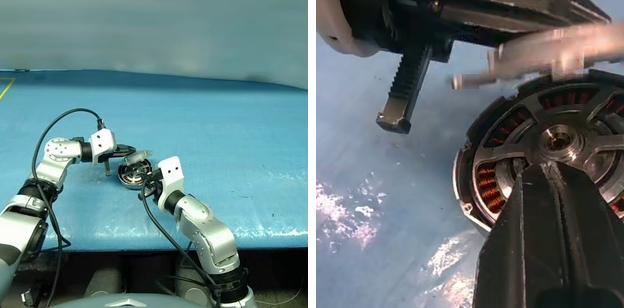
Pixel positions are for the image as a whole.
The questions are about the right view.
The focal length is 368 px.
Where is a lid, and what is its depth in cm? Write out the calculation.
Pixel: (583, 50)
Edges: (581, 24), (588, 66)
Size in pixels = sqrt((588 - 581)^2 + (66 - 24)^2) = 43 px
Real size ≈ 1.5 cm
Distance from the camera = focal length * real size / size in pixels = 368 * 1.5 / 43 = 12.8 cm
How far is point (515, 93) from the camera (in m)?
0.17
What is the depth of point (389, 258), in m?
0.19
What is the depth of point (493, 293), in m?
0.06
